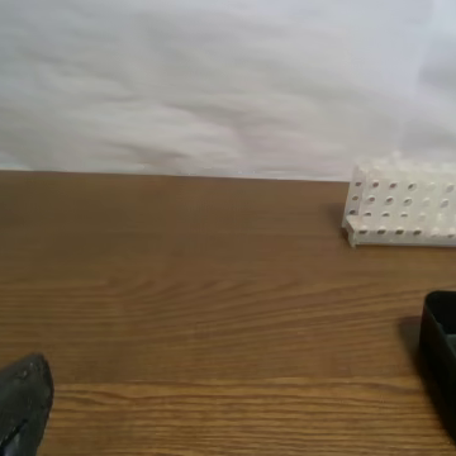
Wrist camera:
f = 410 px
For alignment with the rack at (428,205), what lateral step should the arm take (millimeters)? Number only. Use signs: + is right. -> 185
Side of the tray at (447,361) with respect to the end effector: left or right? -> right
what is distance of the tray to the camera
Use millimeters. Number only. -> 297
How far ahead, along the approach direction, is the rack from the gripper fingers (millimeters)? Number only. -> 380
